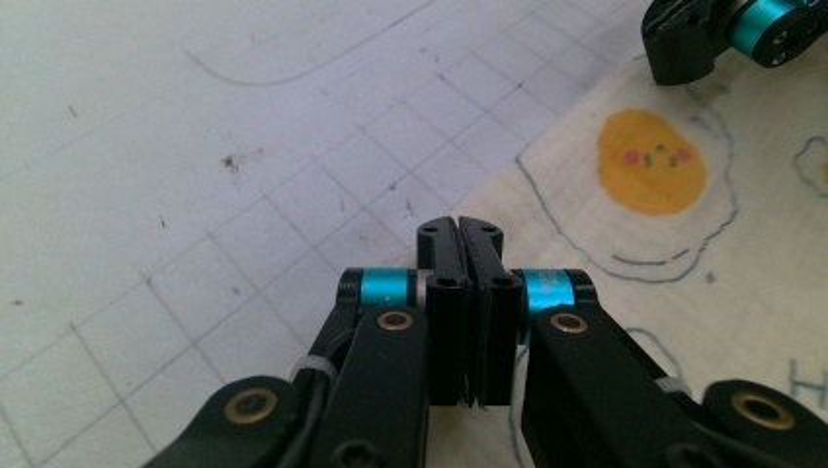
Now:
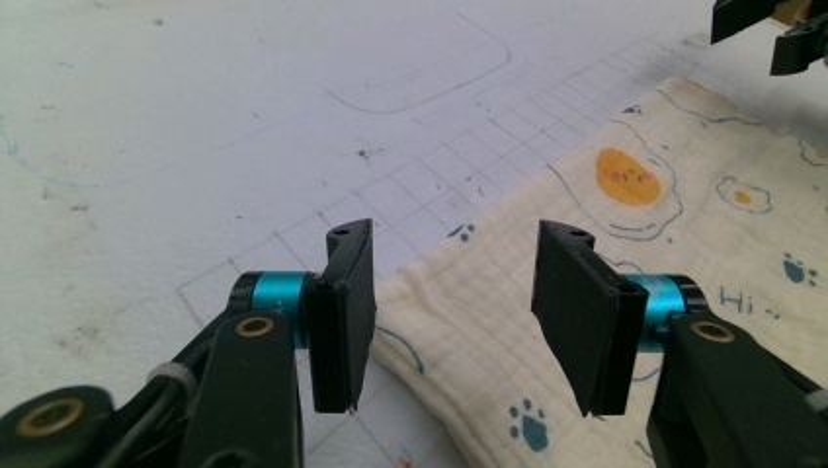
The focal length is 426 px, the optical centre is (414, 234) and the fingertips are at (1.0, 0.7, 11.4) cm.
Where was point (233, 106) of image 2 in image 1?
[39, 100]
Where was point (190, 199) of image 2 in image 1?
out of view
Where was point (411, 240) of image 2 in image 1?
[286, 315]
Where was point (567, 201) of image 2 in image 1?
[540, 229]
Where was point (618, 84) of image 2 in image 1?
out of view
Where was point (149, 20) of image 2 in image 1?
out of view
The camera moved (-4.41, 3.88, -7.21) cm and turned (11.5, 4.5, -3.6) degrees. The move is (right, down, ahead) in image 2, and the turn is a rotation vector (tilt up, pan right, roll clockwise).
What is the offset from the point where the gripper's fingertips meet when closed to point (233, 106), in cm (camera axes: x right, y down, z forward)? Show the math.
In image 1: (39, 100)
Lens distortion: small
With the camera's turn undone = (39, 100) rotated by (-11.5, -4.5, 3.6) degrees = (3, 159)
Disparity in x = 3 - 233 = -230 px
Pixels from centre = 3 - 414 = -411 px
Depth = (focal length * move right - pixels from centre * move ahead) / disparity = (426 * (-4.41) - (-411) * (-7.21)) / (-230) = (-1878.66 - 2963.31) / (-230) = -4841.97 / (-230) = 21.1 cm
Right of the camera = (x - centre x) * depth / focal length = (233 - 414) * 21.1 / 426 = -9.0 cm
Down from the camera = (y - centre y) * depth / focal length = (106 - 234) * 21.1 / 426 = -6.3 cm
From the fingertips = (right, down, depth) - fingertips = (-9.0, -6.3, 21.1) - (1.0, 0.7, 11.4) = (-10.0, -7.0, 9.7) cm
Between the fingers? no
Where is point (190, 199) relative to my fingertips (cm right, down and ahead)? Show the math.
In image 1: out of view, so can't triangulate
Depth by eye ≈ 17.1 cm
Right of the camera = (x - centre x) * depth / focal length = (190 - 414) * 17.1 / 426 = -9.0 cm
Down from the camera = (y - centre y) * depth / focal length = (199 - 234) * 17.1 / 426 = -1.4 cm
From the fingertips = (right, down, depth) - fingertips = (-9.0, -1.4, 17.1) - (1.0, 0.7, 11.4) = (-10.0, -2.1, 5.7) cm
Between the fingers? no
